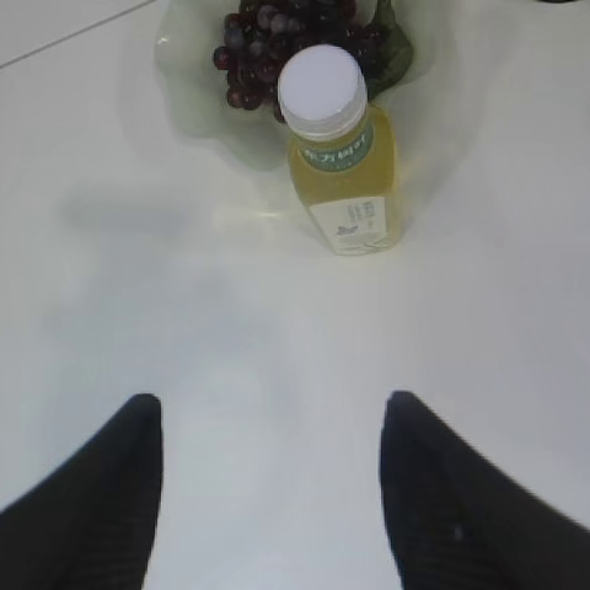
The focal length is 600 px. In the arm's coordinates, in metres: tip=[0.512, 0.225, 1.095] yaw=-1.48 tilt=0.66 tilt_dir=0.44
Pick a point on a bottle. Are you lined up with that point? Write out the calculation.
Bottle: at (341, 153)
Going straight down, the gripper lands at: (382, 428)
Gap right in the image ≈ -0.005 m
Gap up in the image ≈ 0.136 m
Image right, in the arm's axes = (cos(yaw), sin(yaw)) = (cos(-1.48), sin(-1.48)) = (0.091, -0.996)
Image up, in the arm's axes = (-sin(yaw), cos(yaw)) = (0.996, 0.091)
Move = gap right · image right + gap up · image up = -0.005 · (0.091, -0.996) + 0.136 · (0.996, 0.091) = (0.135, 0.017) m
Target = tip + move = (0.512, 0.225) + (0.135, 0.017) = (0.647, 0.242) m
Distance to move = √(0.135² + 0.017²) = 0.136 m
Lined up (within 0.02 m)? 0.136 ≥ 0.02, so no
